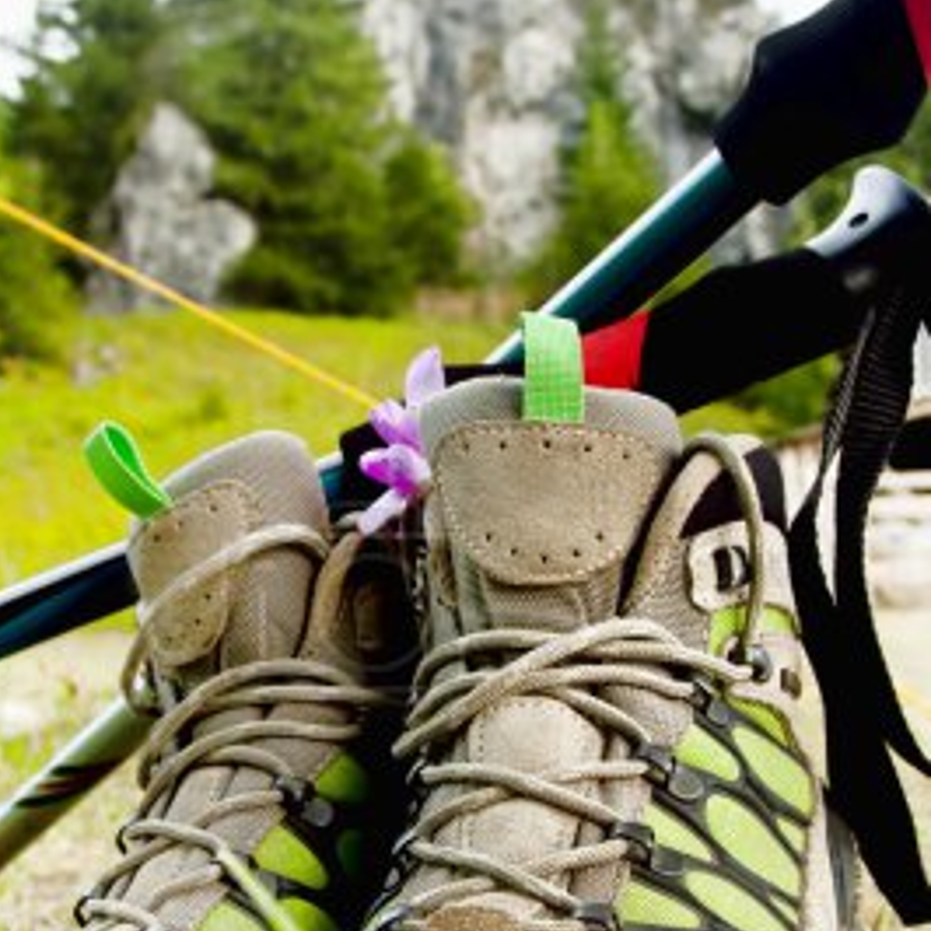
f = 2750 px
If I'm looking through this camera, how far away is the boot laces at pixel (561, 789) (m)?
0.652 metres
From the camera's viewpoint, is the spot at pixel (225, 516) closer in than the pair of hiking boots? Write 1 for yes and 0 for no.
0
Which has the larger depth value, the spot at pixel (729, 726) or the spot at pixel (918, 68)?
The spot at pixel (918, 68)
